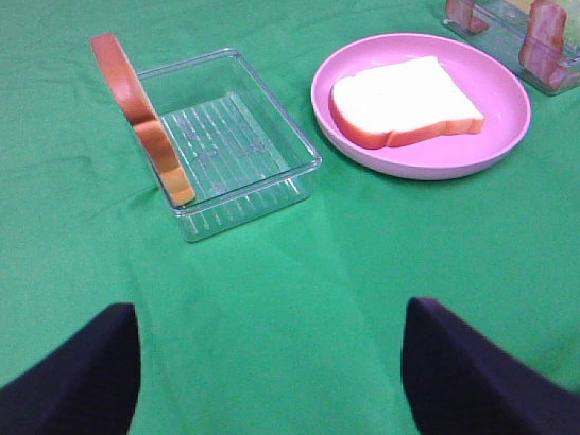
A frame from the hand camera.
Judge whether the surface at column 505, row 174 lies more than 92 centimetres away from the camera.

no

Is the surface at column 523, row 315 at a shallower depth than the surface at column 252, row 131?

yes

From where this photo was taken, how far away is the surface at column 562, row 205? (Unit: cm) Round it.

about 47 centimetres

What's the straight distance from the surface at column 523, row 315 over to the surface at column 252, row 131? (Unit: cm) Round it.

about 29 centimetres

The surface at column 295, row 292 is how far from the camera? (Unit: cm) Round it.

about 41 centimetres

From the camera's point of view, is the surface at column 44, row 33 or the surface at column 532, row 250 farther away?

the surface at column 44, row 33

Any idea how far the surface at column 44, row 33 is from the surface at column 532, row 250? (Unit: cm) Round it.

about 61 centimetres

